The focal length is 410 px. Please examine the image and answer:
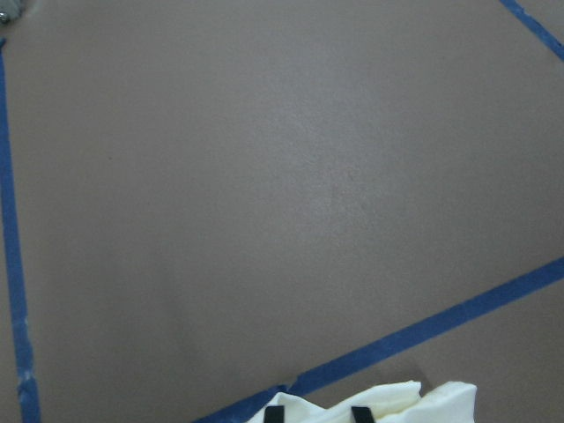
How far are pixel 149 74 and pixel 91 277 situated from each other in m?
0.166

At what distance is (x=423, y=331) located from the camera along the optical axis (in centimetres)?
21.3

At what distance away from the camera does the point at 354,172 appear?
262 millimetres

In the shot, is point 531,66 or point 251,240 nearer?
point 251,240

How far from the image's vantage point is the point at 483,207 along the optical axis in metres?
0.242

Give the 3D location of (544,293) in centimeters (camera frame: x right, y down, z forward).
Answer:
(13.9, 4.4, 21.6)

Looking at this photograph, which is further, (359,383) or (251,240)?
(251,240)

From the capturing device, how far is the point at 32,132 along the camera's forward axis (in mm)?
306

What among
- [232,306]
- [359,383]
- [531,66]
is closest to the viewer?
[359,383]

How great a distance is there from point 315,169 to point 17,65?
0.274m

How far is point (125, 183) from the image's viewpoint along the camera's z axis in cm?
27.6

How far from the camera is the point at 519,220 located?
0.773ft

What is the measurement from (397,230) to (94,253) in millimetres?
186

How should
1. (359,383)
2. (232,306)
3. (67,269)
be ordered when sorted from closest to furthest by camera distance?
(359,383) → (232,306) → (67,269)

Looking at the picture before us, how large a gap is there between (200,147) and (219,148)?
0.046ft

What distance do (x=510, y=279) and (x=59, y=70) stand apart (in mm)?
361

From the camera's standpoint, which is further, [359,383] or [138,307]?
[138,307]

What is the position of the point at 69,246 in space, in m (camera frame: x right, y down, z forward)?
(-0.136, 0.023, 0.259)

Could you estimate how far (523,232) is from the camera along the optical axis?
23.2 cm

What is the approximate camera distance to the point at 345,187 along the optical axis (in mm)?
258

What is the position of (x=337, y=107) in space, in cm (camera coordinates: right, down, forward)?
(3.9, -7.2, 28.7)

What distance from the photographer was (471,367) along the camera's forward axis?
20.3cm

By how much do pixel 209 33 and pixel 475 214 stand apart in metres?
0.249
